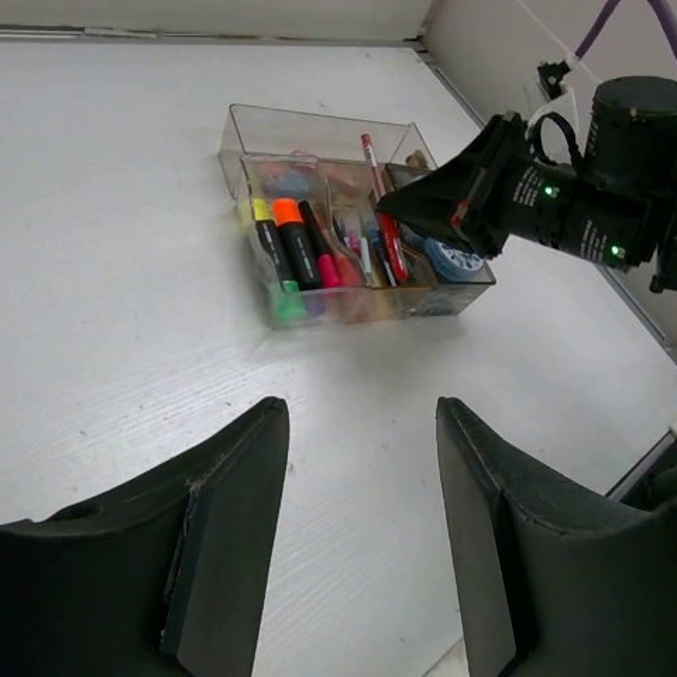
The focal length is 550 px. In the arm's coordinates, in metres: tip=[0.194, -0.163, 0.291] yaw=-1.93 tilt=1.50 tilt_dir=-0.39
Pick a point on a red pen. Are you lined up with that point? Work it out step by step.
Red pen: at (388, 239)
Going straight down, the gripper lands at: (200, 594)
Error right in the picture ≈ 0.116 m
Error up in the picture ≈ 0.329 m
Picture right, in the arm's axes = (cos(yaw), sin(yaw)) = (cos(-1.93), sin(-1.93)) = (-0.352, -0.936)
Picture up, in the arm's axes = (-sin(yaw), cos(yaw)) = (0.936, -0.352)
Move = error right · picture right + error up · picture up = 0.116 · (-0.352, -0.936) + 0.329 · (0.936, -0.352) = (0.267, -0.224) m
New position = tip + move = (0.194, -0.163) + (0.267, -0.224) = (0.461, -0.387) m
Distance to move = √(0.267² + (-0.224)²) = 0.349 m
Lined up (within 0.02 m)? 0.349 ≥ 0.02, so no
